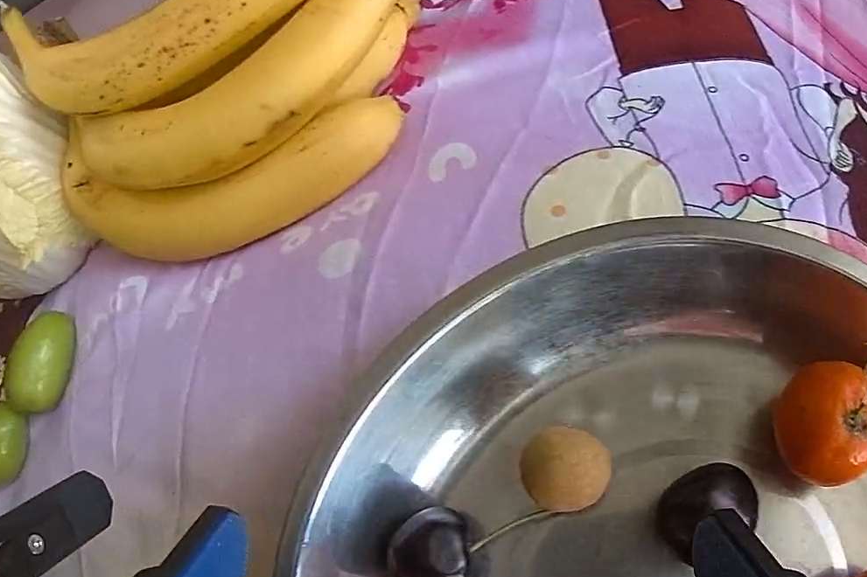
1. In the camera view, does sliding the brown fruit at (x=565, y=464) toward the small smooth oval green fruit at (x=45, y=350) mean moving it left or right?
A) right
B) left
B
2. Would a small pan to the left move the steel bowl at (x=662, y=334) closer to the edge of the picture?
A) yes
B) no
A
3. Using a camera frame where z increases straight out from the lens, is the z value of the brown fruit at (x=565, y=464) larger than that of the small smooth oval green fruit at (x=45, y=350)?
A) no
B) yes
A
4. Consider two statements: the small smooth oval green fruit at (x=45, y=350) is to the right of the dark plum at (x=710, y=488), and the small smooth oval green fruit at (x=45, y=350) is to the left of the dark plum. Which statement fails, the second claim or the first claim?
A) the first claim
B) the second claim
A
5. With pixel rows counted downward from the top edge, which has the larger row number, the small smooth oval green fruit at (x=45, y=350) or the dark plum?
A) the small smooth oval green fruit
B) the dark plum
B
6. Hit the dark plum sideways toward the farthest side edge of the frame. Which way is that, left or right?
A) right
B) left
B
